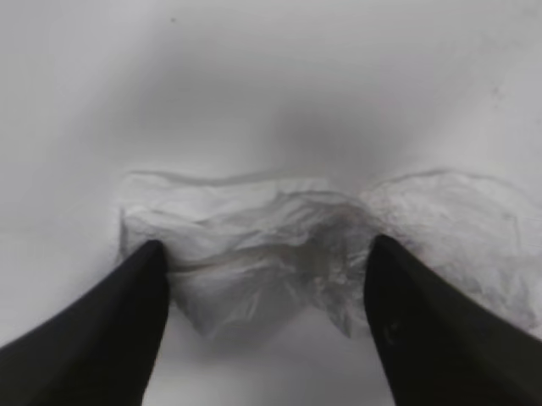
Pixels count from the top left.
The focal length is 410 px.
true distance the crumpled wad at pixel <322, 245> to the spot at pixel <487, 365>: 6 cm
additional distance the spot at pixel <271, 293> beyond the spot at pixel <26, 28>: 3 cm
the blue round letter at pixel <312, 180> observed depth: not in view
the spot at pixel <49, 61> camera depth: 10 cm
